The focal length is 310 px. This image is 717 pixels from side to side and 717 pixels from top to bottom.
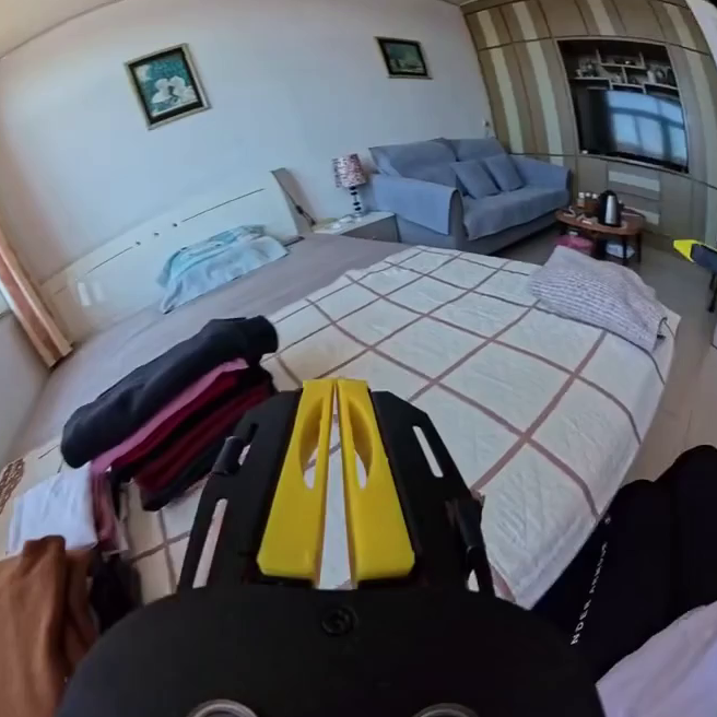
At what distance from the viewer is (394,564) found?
0.059 m

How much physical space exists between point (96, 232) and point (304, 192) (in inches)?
68.73

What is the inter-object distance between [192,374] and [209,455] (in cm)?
15.4

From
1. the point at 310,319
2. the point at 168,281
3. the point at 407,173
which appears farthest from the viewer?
the point at 407,173

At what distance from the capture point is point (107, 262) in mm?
1784

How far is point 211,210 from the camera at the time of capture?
2.097m

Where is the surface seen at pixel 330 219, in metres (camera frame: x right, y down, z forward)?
(-0.235, -1.296, 2.707)

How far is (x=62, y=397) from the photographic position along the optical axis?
43.88 inches

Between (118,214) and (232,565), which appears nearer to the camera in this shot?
(232,565)

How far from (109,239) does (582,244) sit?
138.98 inches

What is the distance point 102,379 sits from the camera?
113.4 centimetres

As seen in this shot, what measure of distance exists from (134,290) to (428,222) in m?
2.364

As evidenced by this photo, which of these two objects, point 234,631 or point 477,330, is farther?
point 477,330

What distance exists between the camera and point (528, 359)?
2.096 ft

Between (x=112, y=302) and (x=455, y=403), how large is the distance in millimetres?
2514

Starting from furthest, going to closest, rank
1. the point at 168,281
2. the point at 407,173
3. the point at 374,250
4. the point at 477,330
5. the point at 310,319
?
the point at 407,173, the point at 168,281, the point at 374,250, the point at 310,319, the point at 477,330

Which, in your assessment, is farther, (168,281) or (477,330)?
(168,281)

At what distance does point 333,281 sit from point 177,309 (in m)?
1.070

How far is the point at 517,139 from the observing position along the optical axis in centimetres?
330.6

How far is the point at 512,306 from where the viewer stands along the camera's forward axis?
823mm

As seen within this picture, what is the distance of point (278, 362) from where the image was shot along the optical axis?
84.4 cm

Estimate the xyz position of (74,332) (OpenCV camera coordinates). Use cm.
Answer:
(-220.6, -26.1, 176.0)

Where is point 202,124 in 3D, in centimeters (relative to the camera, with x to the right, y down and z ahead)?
(-115.0, -188.9, 182.9)
